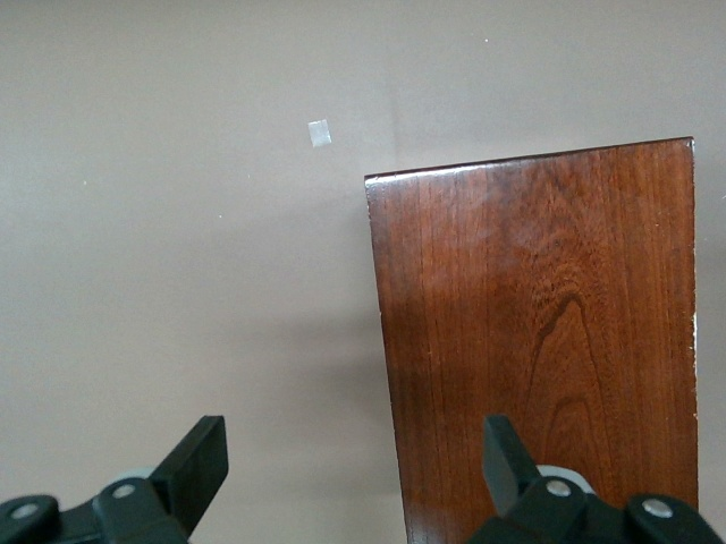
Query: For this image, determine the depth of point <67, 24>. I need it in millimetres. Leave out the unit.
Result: 534
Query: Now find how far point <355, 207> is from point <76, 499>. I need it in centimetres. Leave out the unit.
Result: 57.8
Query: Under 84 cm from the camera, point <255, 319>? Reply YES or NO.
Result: YES.
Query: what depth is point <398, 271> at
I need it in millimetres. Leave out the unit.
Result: 355
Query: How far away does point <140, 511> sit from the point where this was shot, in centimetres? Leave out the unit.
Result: 9.9
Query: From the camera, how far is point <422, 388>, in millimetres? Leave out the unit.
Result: 369
